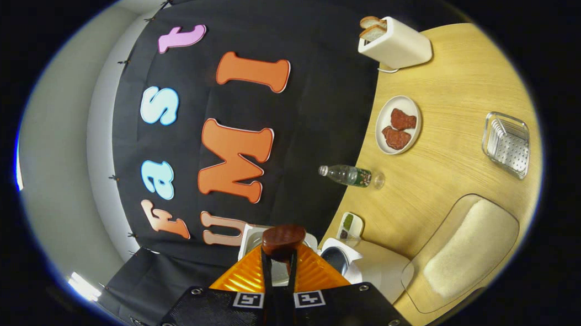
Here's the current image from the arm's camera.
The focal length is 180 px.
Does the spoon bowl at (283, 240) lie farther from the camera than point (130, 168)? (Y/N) N
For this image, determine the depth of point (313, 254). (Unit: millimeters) 113 mm
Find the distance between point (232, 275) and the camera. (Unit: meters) 0.083 m
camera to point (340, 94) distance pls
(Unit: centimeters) 66.2 cm
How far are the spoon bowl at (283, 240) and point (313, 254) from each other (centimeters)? 2.6 cm
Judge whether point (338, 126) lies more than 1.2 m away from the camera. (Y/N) N
